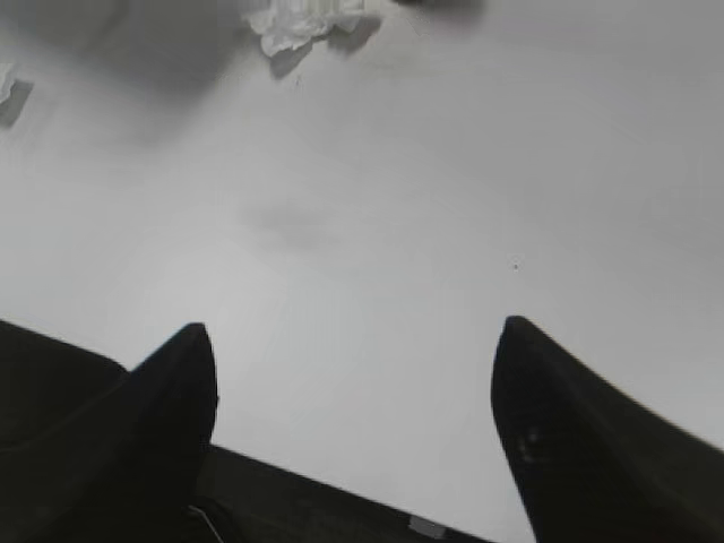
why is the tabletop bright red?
it isn't red, it's white or pale grey
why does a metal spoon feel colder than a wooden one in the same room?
metal conducts heat away from your hand faster than wood does.
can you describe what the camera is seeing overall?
the view looks down at a mostly empty, pale surface with two dark gripper fingers reaching in from the bottom. some crumpled white material sits near the top, with another bit at the left edge. the area past the near edge of the surface is very dark.
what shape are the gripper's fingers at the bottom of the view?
they're dark and taper to rounded tips.
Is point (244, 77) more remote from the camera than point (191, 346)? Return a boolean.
True
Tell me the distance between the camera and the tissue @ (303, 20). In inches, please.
That's 16 in.
